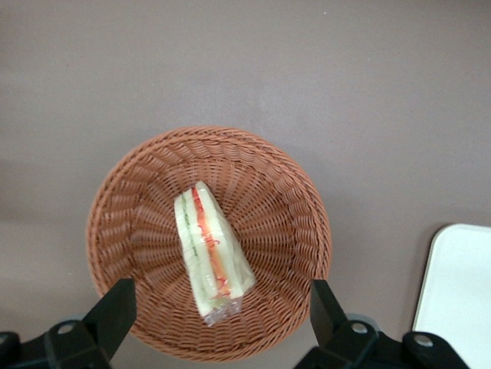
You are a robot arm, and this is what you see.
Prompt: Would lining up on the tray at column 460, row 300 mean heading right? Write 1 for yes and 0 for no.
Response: 1

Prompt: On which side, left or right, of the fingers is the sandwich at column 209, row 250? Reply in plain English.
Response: The side of the gripper that the sandwich at column 209, row 250 is on is the left.

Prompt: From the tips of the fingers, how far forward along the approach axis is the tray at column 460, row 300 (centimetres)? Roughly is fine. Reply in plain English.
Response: Ignoring sideways offset, the tray at column 460, row 300 is ahead of the fingertips along the approach axis by 23 cm.

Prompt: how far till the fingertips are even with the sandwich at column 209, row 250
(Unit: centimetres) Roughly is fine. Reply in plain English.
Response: Projected onto the approach axis, the distance from the fingertips to the sandwich at column 209, row 250 comes to 15 cm.

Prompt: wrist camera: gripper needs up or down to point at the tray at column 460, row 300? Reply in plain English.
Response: For the jaws to point directly at the tray at column 460, row 300, the camera frame direction is down.

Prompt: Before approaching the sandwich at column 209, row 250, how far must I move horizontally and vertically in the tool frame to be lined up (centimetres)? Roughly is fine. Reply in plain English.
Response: To center the sandwich at column 209, row 250 on the tool axis, the gripper moves 3 cm to the left and 4 cm down.

